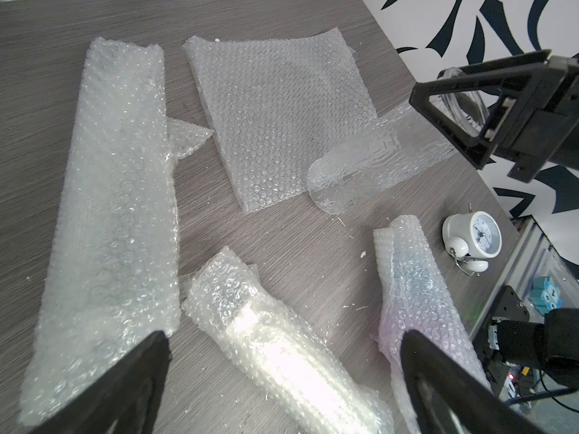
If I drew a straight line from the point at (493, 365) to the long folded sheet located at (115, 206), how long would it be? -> 562 millimeters
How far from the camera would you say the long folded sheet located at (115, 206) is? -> 191 millimeters
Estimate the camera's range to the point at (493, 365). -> 407 millimeters
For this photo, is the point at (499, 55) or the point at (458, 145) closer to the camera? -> The point at (458, 145)
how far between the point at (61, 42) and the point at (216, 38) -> 197 millimeters
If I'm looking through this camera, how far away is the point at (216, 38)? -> 369 millimeters
